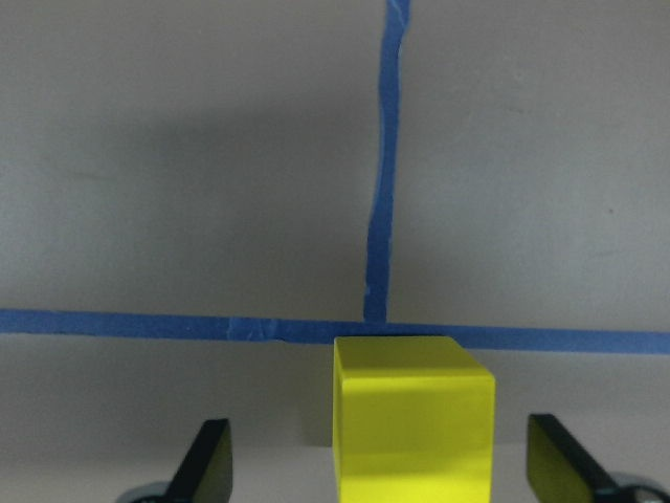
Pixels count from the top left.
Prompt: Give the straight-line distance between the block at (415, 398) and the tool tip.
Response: 1.6 cm

